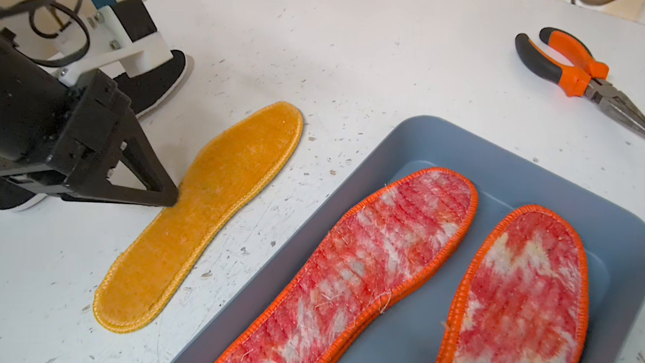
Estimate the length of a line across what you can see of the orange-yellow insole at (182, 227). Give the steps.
Actual span ≈ 24.4 cm
Edge pixels: (102, 324), (288, 103)
Apparent span = √((288 − 102)² + (324 − 103)²) = 289 px
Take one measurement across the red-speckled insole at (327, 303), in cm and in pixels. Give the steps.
Actual span ≈ 5.6 cm
Edge pixels: (297, 274), (358, 333)
Apparent span = √((358 − 297)² + (333 − 274)²) = 85 px
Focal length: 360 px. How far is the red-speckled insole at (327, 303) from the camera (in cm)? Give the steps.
Depth = focal length × actual span ÷ apparent span = 360 × 5.6 ÷ 85 = 23.7 cm
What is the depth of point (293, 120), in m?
0.36
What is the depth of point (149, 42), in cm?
30.0
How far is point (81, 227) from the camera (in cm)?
32.0
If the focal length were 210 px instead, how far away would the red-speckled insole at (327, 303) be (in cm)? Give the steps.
Depth = focal length × actual span ÷ apparent span = 210 × 5.6 ÷ 85 = 13.8 cm
